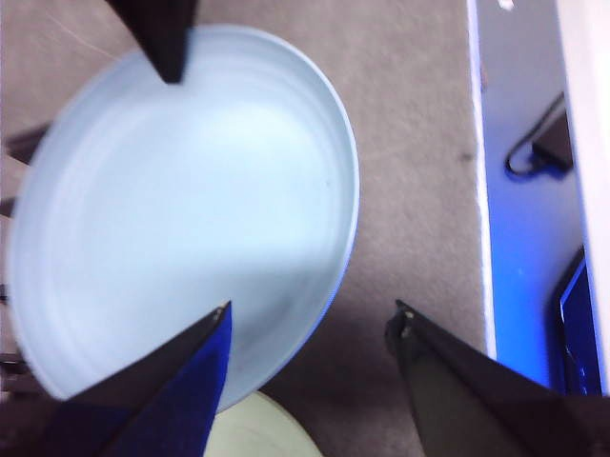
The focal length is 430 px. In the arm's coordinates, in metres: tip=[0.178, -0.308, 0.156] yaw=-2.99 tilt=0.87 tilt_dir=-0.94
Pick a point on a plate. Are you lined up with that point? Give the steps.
Plate: at (172, 202)
Spot straight below the gripper: (443, 370)
Offset right in the image: about -0.107 m
Offset up in the image: about 0.083 m
Image right, in the arm's axes = (cos(yaw), sin(yaw)) = (cos(-2.99), sin(-2.99)) = (-0.989, -0.151)
Image up, in the arm's axes = (-sin(yaw), cos(yaw)) = (0.151, -0.989)
Move = offset right * image right + offset up * image up = -0.107 * (-0.989, -0.151) + 0.083 * (0.151, -0.989) = (0.118, -0.066) m
New position = tip + move = (0.178, -0.308) + (0.118, -0.066) = (0.296, -0.374) m
Distance to move = sqrt(0.118^2 + (-0.066)^2) = 0.135 m
Lined up (within 0.02 m)? 0.135 >= 0.02, so no
